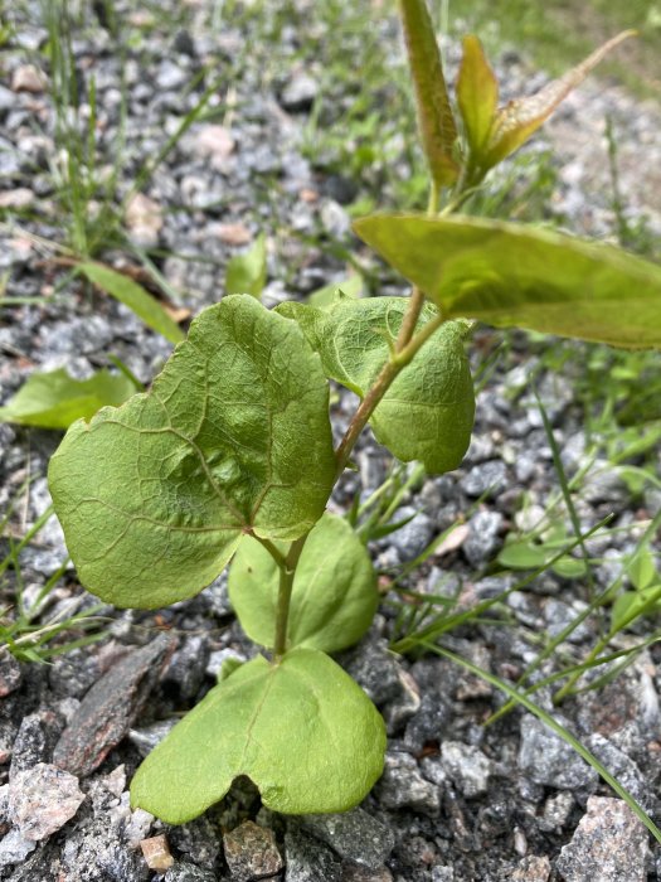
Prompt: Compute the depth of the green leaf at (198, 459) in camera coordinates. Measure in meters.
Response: 0.17 m

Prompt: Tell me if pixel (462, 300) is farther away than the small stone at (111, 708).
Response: Nope

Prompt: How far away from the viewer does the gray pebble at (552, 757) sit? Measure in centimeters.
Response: 20 cm

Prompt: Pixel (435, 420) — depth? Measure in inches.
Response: 7 in

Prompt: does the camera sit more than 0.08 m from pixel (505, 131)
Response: Yep

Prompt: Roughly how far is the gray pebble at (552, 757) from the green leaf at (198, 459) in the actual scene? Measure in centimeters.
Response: 8 cm

